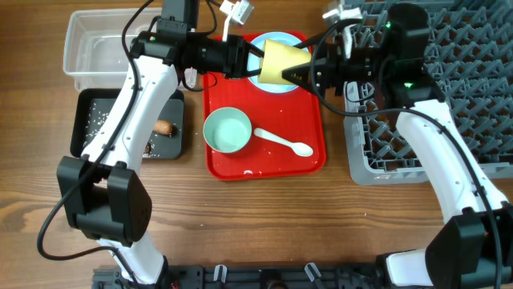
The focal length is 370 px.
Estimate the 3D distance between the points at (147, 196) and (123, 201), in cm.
5.7
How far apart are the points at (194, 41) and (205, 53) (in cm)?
2.8
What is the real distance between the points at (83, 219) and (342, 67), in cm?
42.9
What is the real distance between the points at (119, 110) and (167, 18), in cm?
19.0
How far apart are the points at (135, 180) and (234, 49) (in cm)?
27.8
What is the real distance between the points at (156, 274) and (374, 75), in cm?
51.6
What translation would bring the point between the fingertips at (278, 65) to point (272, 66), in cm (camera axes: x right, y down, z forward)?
-1.0, 0.3, -0.6
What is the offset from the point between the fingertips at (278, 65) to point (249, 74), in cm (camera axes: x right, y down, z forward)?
-5.2, 2.0, -2.0
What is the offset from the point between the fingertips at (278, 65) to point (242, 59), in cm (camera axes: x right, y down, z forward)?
-6.4, -0.5, -2.1
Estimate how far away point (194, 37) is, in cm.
62.4
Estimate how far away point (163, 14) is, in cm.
58.3
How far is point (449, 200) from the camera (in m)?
0.449
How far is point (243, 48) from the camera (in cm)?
62.9
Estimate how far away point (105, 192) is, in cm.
49.1
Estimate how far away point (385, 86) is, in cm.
56.3
